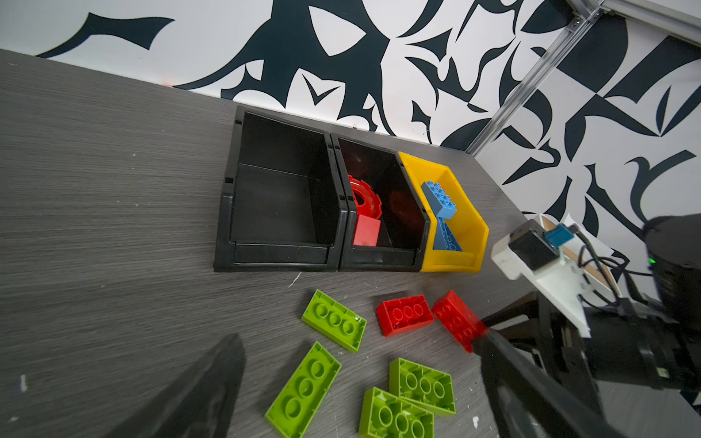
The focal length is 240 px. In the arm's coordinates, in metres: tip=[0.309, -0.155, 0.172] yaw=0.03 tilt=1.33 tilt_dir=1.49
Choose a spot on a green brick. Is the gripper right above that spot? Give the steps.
Green brick: at (293, 409)
Spot straight below the gripper: (276, 427)
Error right in the image ≈ 0.011 m
Error up in the image ≈ 0.011 m
Image right, in the arm's axes = (cos(yaw), sin(yaw)) = (cos(0.03), sin(0.03)) = (1.000, 0.030)
Image up, in the arm's axes = (-sin(yaw), cos(yaw)) = (-0.030, 1.000)
Move = error right * image right + error up * image up = 0.011 * (1.000, 0.030) + 0.011 * (-0.030, 1.000) = (0.011, 0.011) m
Goal = tip + move = (0.309, -0.155) + (0.011, 0.011) = (0.320, -0.144) m
Length of the move = sqrt(0.011^2 + 0.011^2) = 0.016 m
Lined up (within 0.02 m)? 0.016 < 0.02, so yes
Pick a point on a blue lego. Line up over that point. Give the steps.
Blue lego: at (444, 208)
Spot straight below the gripper: (276, 427)
Error right in the image ≈ 0.181 m
Error up in the image ≈ 0.244 m
Image right, in the arm's axes = (cos(yaw), sin(yaw)) = (cos(0.03), sin(0.03)) = (1.000, 0.030)
Image up, in the arm's axes = (-sin(yaw), cos(yaw)) = (-0.030, 1.000)
Move = error right * image right + error up * image up = 0.181 * (1.000, 0.030) + 0.244 * (-0.030, 1.000) = (0.174, 0.249) m
Goal = tip + move = (0.309, -0.155) + (0.174, 0.249) = (0.483, 0.094) m
Length of the move = sqrt(0.174^2 + 0.249^2) = 0.304 m
Lined up already (within 0.02 m)? 0.304 >= 0.02, so no
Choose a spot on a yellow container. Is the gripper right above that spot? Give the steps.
Yellow container: at (468, 227)
Spot straight below the gripper: (276, 427)
Error right in the image ≈ 0.242 m
Error up in the image ≈ 0.245 m
Image right, in the arm's axes = (cos(yaw), sin(yaw)) = (cos(0.03), sin(0.03)) = (1.000, 0.030)
Image up, in the arm's axes = (-sin(yaw), cos(yaw)) = (-0.030, 1.000)
Move = error right * image right + error up * image up = 0.242 * (1.000, 0.030) + 0.245 * (-0.030, 1.000) = (0.235, 0.252) m
Goal = tip + move = (0.309, -0.155) + (0.235, 0.252) = (0.544, 0.097) m
Length of the move = sqrt(0.235^2 + 0.252^2) = 0.345 m
Lined up (within 0.02 m)? 0.345 >= 0.02, so no
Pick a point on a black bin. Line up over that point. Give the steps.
Black bin: at (283, 207)
Spot straight below the gripper: (276, 427)
Error right in the image ≈ -0.043 m, ignoring height (the point only appears right of the landing spot because of the viewpoint)
Error up in the image ≈ 0.214 m
Image right, in the arm's axes = (cos(yaw), sin(yaw)) = (cos(0.03), sin(0.03)) = (1.000, 0.030)
Image up, in the arm's axes = (-sin(yaw), cos(yaw)) = (-0.030, 1.000)
Move = error right * image right + error up * image up = -0.043 * (1.000, 0.030) + 0.214 * (-0.030, 1.000) = (-0.049, 0.213) m
Goal = tip + move = (0.309, -0.155) + (-0.049, 0.213) = (0.260, 0.058) m
Length of the move = sqrt((-0.049)^2 + 0.213^2) = 0.219 m
Lined up already (within 0.02 m)? 0.219 >= 0.02, so no
